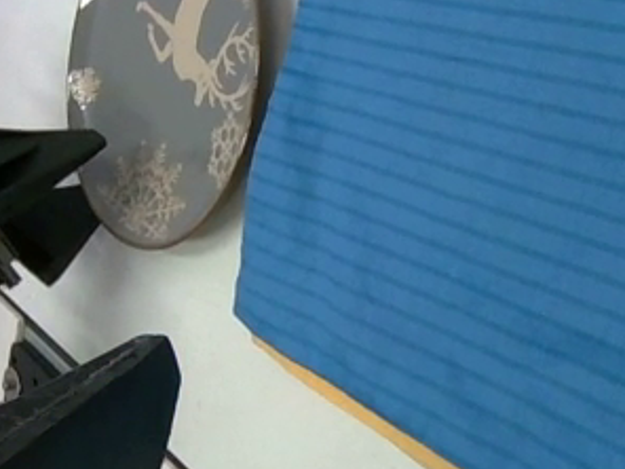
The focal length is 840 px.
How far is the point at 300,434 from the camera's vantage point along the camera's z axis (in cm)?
44.0

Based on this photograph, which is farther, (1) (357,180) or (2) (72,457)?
(1) (357,180)

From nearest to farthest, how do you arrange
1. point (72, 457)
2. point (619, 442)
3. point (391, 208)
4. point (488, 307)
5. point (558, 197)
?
1. point (72, 457)
2. point (619, 442)
3. point (558, 197)
4. point (488, 307)
5. point (391, 208)

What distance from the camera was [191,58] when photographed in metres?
0.510

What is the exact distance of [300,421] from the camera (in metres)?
0.440

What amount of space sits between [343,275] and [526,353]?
0.108 meters

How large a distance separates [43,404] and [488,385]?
0.837ft

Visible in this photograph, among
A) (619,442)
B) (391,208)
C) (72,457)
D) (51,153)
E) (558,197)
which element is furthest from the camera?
(51,153)

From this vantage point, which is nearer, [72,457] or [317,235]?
[72,457]

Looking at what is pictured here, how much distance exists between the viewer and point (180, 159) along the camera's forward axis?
515 millimetres

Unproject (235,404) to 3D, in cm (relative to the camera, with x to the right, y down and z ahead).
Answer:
(-4.3, 9.7, 48.4)

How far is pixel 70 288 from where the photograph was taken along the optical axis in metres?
0.636

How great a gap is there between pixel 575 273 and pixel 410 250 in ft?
0.278

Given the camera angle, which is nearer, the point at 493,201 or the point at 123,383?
the point at 123,383

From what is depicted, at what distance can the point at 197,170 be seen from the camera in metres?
0.499

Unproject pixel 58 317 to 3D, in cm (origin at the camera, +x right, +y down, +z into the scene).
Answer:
(-18.9, 6.2, 65.2)

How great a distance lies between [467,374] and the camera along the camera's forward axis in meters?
0.348

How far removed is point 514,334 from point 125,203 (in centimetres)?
30.0

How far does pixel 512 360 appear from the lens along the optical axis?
0.332m

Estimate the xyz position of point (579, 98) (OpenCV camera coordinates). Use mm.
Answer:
(103, -53, 311)

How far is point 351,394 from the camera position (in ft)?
1.300

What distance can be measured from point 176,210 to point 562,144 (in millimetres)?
261

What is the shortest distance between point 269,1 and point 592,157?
8.71 inches
